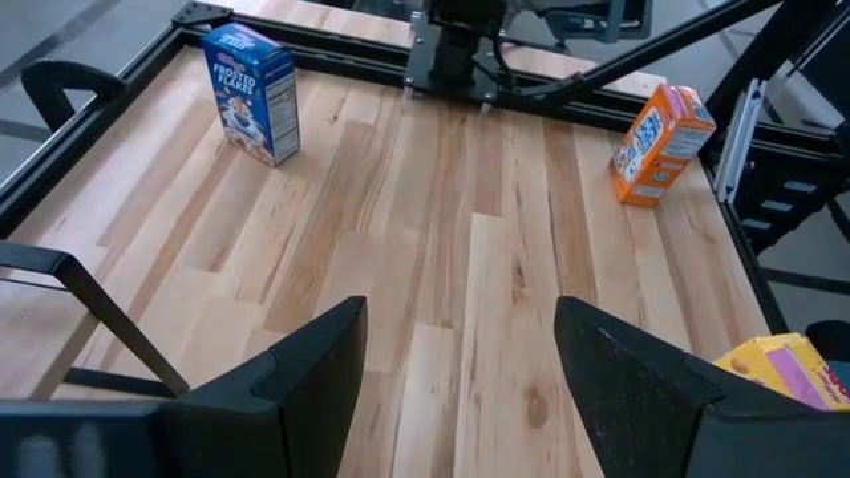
how much do we shift the wrist sideways to center the fingers on the yellow box at pixel (777, 360)
Give it in centimetres.
20.9 centimeters to the right, roughly.
Is the separation between the orange box at pixel (674, 126) and the tool tip below 20 centimeters? (Y/N)
N.
Determine if the end effector, advanced 70 centimeters along its pointing direction, would still be short of the blue cereal box at pixel (253, 71). (Y/N)
N.
Give the along-axis distance from the fingertip plane to the yellow box at pixel (777, 360). Give it in centimetres.
The yellow box at pixel (777, 360): 13.0 centimeters.
Camera view: the blue cereal box at pixel (253, 71) left or right of the gripper?
The answer is left.
